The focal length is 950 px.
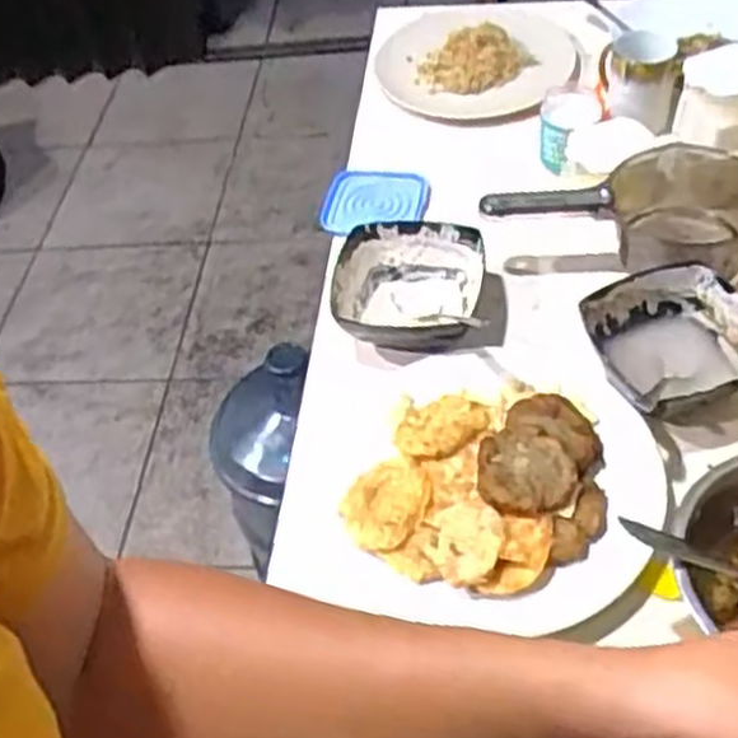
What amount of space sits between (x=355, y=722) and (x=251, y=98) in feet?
7.756

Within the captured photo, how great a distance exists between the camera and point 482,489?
744 mm

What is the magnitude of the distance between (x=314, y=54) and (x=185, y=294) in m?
0.873

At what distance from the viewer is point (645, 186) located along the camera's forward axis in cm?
99.7

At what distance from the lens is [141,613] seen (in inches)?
15.43

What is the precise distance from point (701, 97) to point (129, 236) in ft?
5.305

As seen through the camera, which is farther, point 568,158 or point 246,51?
point 246,51

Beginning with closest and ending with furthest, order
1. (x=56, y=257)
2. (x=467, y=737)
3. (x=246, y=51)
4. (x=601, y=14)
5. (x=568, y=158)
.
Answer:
(x=467, y=737) → (x=568, y=158) → (x=601, y=14) → (x=56, y=257) → (x=246, y=51)

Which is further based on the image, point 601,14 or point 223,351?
point 223,351

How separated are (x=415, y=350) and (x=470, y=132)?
37.6 centimetres

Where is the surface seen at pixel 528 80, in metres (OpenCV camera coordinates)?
(0.202, -0.366, 1.176)

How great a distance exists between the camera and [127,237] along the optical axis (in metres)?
2.260

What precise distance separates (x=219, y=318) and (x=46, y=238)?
566 millimetres

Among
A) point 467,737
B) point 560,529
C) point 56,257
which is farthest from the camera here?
point 56,257

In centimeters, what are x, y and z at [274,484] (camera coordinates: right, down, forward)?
(-12.4, 14.9, 127.5)

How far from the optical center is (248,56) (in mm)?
2633

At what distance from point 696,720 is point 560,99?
2.731 ft

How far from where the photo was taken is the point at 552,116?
40.47 inches

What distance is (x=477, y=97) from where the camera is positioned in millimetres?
1157

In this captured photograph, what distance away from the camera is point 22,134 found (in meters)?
2.555

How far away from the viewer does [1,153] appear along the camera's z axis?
233.4 cm

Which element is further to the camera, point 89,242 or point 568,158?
point 89,242

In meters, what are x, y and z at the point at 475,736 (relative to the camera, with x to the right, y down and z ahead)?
(0.039, 0.131, 0.354)
